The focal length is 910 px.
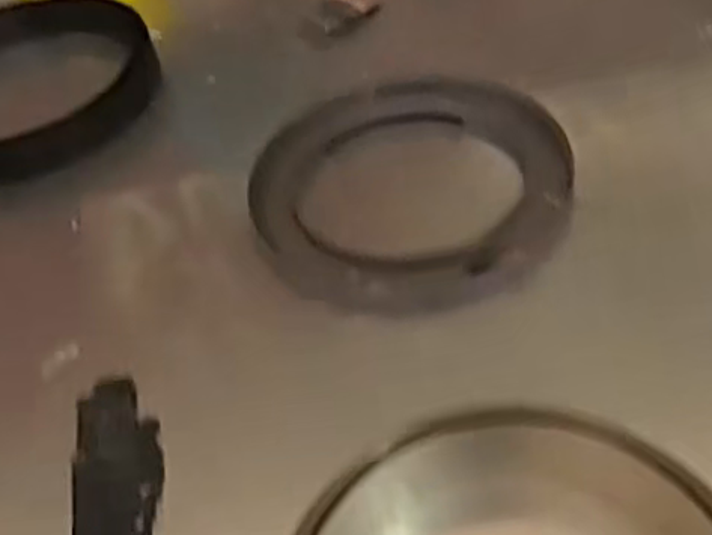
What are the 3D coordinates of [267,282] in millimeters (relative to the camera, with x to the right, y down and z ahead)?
(-47, 8, 488)

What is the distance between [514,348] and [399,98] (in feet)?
0.668

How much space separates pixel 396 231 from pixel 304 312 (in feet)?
0.233

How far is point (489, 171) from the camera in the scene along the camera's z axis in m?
0.522

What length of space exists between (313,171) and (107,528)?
241mm

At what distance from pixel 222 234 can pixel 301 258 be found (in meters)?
0.051

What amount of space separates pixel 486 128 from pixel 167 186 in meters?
0.197

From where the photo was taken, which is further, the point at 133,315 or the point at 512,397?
the point at 133,315

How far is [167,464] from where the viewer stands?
42.0 cm

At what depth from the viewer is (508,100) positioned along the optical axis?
563mm

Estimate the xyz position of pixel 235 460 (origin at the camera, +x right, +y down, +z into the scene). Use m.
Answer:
(-0.056, 0.090, 0.425)

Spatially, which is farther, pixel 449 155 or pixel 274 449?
pixel 449 155

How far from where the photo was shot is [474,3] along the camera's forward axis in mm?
1178

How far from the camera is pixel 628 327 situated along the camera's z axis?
44.1 cm

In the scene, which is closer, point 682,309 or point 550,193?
point 682,309

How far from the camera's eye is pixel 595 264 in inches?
18.41

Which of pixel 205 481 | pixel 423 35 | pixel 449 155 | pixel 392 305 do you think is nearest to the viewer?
pixel 205 481

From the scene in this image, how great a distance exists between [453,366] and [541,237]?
90 millimetres

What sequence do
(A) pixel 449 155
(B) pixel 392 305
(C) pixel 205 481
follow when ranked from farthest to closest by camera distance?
1. (A) pixel 449 155
2. (B) pixel 392 305
3. (C) pixel 205 481

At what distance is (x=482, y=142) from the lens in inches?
21.39

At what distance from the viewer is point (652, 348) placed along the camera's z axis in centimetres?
43.1

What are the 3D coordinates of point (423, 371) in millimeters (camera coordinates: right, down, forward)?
(34, 52, 451)

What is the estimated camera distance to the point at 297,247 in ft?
1.646
